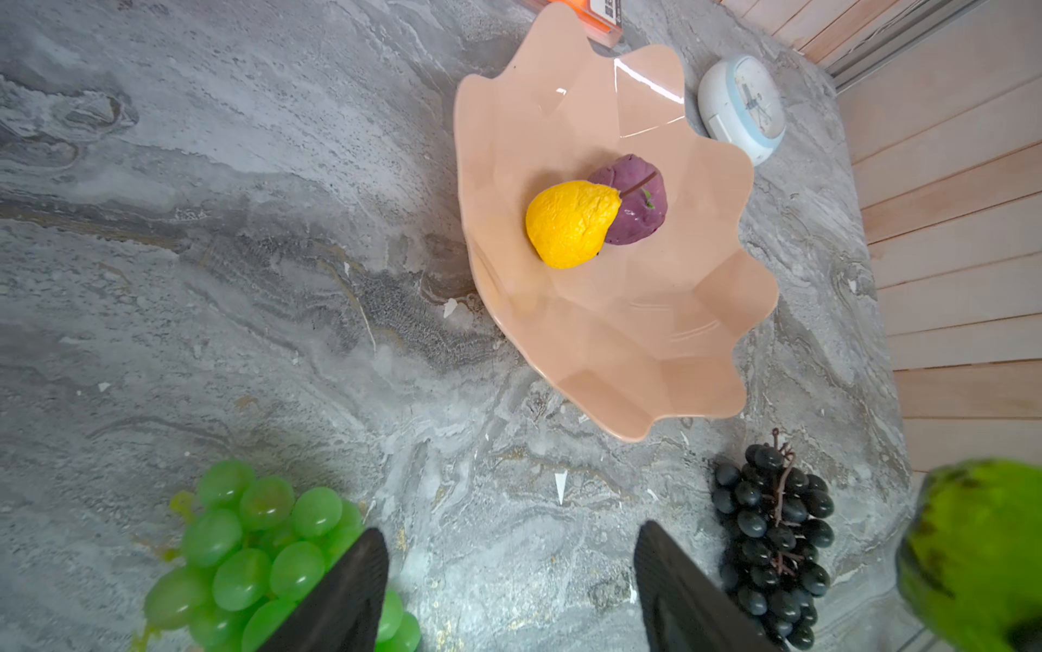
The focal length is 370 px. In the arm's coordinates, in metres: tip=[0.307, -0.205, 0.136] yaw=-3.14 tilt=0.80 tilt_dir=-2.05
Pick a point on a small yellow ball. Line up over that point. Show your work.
Small yellow ball: at (570, 222)
Going straight down, the gripper lands at: (410, 481)
Error right in the picture ~ 0.076 m
Error up in the picture ~ 0.141 m
Picture right, in the arm's axes = (cos(yaw), sin(yaw)) = (cos(-3.14), sin(-3.14)) = (-1.000, -0.002)
Picture up, in the arm's axes = (-sin(yaw), cos(yaw)) = (0.002, -1.000)
Move = error right * picture right + error up * picture up = 0.076 * (-1.000, -0.002) + 0.141 * (0.002, -1.000) = (-0.076, -0.141) m
New position = tip + move = (0.307, -0.205) + (-0.076, -0.141) = (0.231, -0.346) m
Distance to move = sqrt((-0.076)**2 + (-0.141)**2) = 0.160 m
Already lined up (within 0.02 m)? 0.160 >= 0.02, so no
